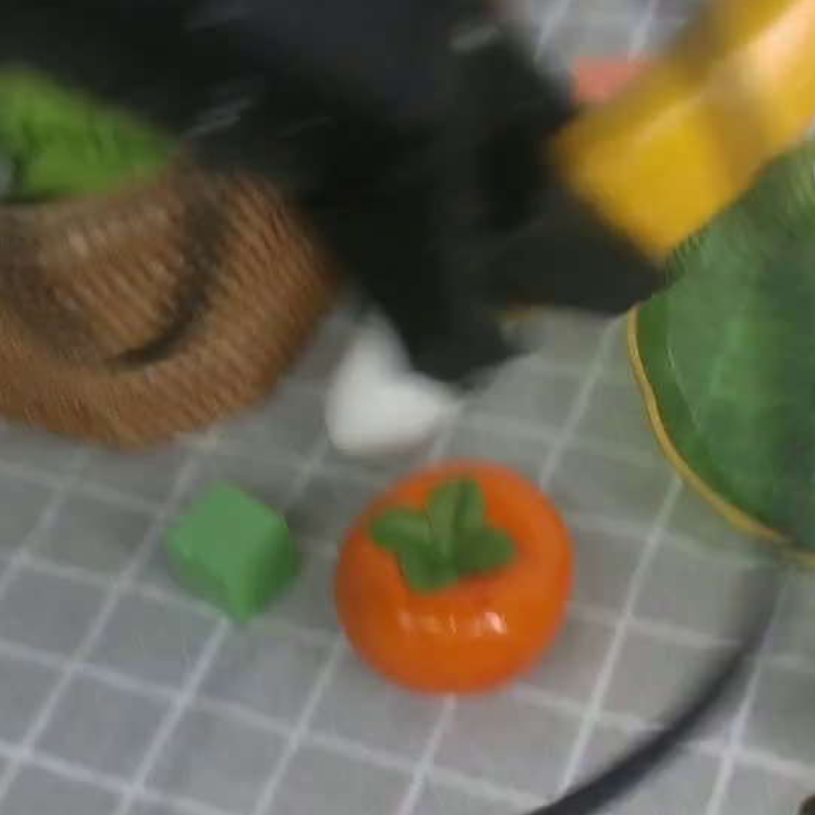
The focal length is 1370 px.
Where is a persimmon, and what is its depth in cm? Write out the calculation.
Pixel: (454, 560)
Opposite edges: (334, 577), (572, 577)
Apparent size = 572 − 334 = 238 px
Physical size ≈ 8.2 cm
Distance = focal length × physical size ÷ apparent size = 1370 × 8.2 ÷ 238 = 47.2 cm
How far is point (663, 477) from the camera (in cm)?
53.4
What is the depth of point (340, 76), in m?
0.266
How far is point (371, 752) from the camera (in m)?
0.485
